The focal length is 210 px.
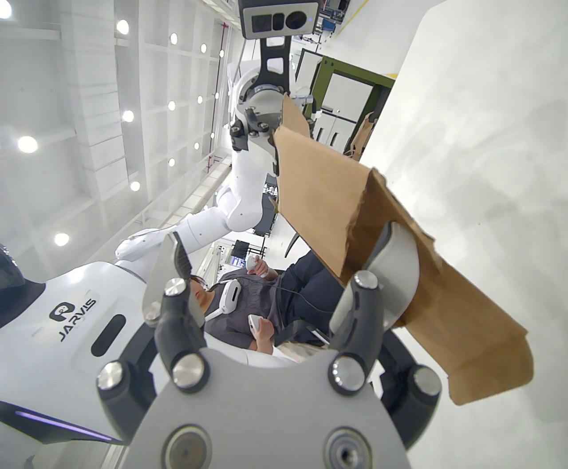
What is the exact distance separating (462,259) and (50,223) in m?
5.202

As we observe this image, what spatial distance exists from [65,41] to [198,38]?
3.418m

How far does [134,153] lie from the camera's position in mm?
4612

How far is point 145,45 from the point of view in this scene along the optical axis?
3925mm

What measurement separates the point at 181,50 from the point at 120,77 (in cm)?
181.8

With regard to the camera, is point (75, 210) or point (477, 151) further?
point (75, 210)

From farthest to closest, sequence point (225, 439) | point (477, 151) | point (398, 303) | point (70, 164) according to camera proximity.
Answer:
point (70, 164) → point (477, 151) → point (398, 303) → point (225, 439)

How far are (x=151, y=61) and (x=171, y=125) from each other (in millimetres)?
1505

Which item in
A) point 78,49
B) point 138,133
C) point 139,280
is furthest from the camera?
point 138,133

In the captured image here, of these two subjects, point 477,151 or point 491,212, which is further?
point 477,151

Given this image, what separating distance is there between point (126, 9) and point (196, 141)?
3496 millimetres

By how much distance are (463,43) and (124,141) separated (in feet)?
18.542

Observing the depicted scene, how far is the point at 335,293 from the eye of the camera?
2.503 feet

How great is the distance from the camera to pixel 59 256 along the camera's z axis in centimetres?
358.3

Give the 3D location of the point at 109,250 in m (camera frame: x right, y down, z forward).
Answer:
(-3.596, 0.617, 4.323)

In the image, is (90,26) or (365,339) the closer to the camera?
(365,339)

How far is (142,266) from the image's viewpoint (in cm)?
50.4

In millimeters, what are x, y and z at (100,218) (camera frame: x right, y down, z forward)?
(-3684, -53, 4210)

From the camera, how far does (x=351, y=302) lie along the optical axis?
0.242 feet

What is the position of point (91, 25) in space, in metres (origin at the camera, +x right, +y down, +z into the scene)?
(-3.008, -3.159, 2.983)

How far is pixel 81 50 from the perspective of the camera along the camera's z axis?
300.8cm

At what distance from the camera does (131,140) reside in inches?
175.35

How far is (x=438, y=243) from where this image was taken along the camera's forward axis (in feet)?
0.920
